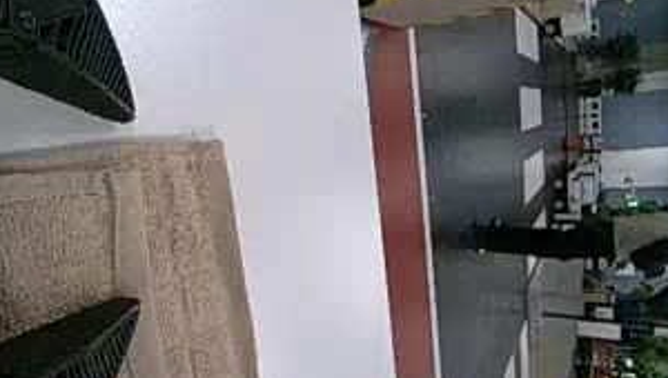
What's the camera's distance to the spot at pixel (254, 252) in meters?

0.266

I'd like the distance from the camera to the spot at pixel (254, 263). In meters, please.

0.266

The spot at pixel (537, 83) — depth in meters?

7.437

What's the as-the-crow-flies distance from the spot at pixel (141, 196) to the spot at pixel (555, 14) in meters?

8.406

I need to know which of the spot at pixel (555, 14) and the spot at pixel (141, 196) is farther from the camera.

spot at pixel (555, 14)

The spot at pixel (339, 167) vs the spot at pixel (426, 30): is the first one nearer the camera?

yes

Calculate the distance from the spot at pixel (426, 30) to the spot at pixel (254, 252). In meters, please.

3.087

